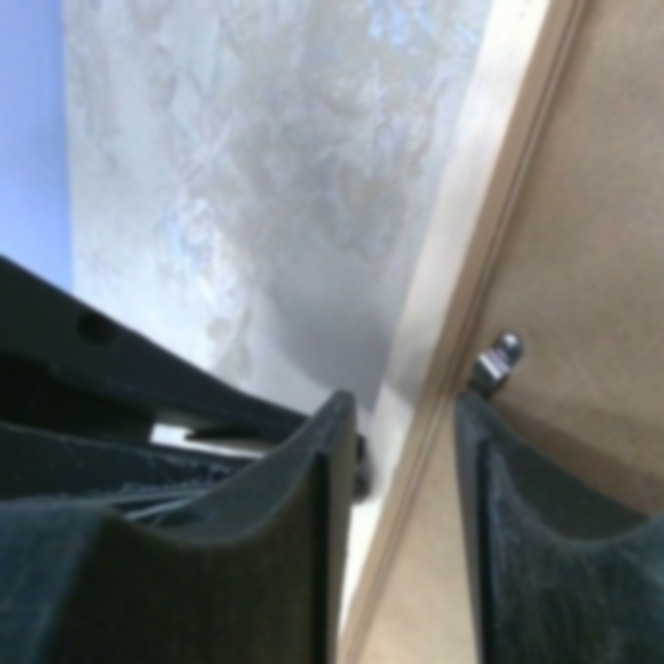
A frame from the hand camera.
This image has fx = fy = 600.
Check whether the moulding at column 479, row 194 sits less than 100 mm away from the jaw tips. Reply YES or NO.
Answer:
YES
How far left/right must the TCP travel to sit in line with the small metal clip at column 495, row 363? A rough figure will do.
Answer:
22 mm right
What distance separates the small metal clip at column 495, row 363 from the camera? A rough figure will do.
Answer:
144 mm
